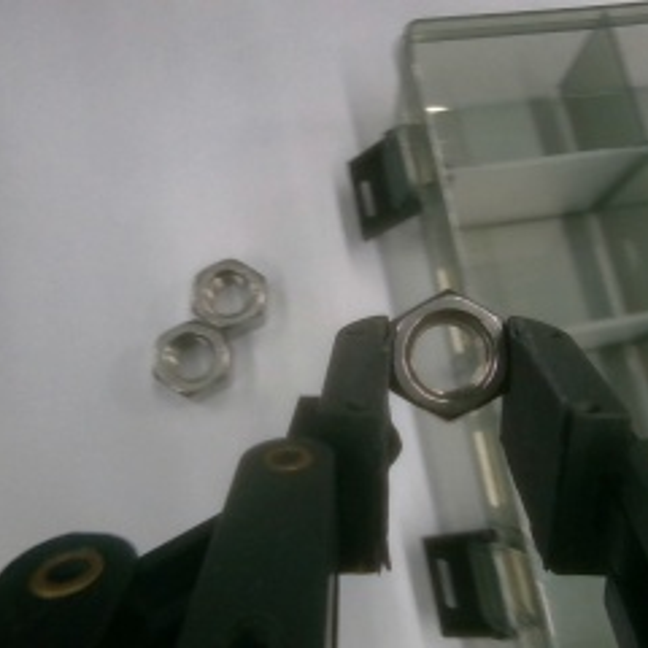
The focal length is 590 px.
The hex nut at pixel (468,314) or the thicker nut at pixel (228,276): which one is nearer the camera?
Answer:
hex nut
